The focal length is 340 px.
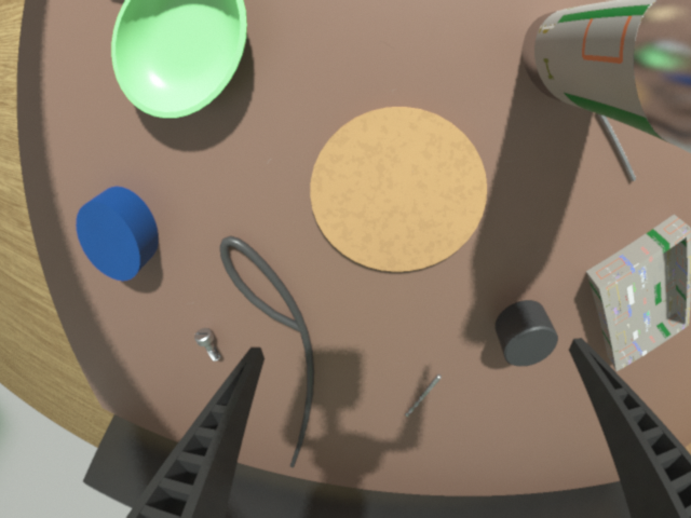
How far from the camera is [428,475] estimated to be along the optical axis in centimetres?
38.1

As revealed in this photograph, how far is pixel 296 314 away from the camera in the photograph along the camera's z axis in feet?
0.737

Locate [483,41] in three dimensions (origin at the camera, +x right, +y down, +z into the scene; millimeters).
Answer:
(63, -104, 128)

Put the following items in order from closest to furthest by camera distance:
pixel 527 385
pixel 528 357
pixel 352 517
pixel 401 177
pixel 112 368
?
pixel 401 177 < pixel 528 357 < pixel 527 385 < pixel 112 368 < pixel 352 517

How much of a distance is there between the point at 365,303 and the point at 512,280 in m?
0.098

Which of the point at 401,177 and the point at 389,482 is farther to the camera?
the point at 389,482

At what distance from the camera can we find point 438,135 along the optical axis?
15.4cm

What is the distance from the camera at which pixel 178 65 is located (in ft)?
0.472

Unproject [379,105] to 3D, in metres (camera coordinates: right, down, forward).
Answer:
(0.015, -0.075, 0.153)

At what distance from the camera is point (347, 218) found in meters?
0.184

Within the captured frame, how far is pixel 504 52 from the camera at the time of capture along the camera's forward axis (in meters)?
0.129

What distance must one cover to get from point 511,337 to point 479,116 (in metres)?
0.135

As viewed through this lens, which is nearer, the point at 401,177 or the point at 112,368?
the point at 401,177

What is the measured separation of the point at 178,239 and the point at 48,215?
0.146 meters

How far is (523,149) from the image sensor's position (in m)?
0.155

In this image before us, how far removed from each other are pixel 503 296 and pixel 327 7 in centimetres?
20.1

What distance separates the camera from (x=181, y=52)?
0.459 ft
